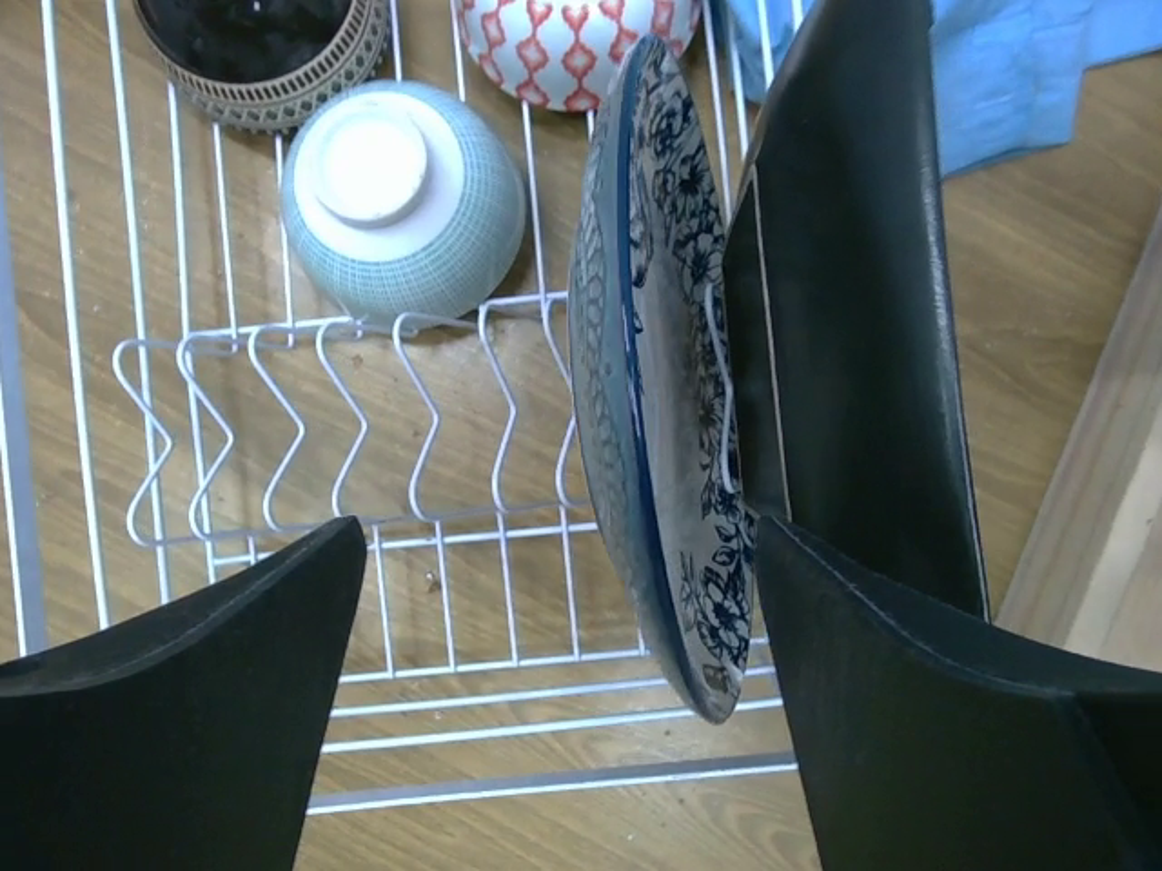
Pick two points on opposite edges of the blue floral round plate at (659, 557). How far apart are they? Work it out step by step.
Real span ~ 15.6 cm
Edge pixels: (622, 65), (689, 707)
Span in the image = sqrt((689 - 622)**2 + (707 - 65)**2) = 645 px
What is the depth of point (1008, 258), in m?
0.359
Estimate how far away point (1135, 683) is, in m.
0.061
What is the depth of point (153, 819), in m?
0.077
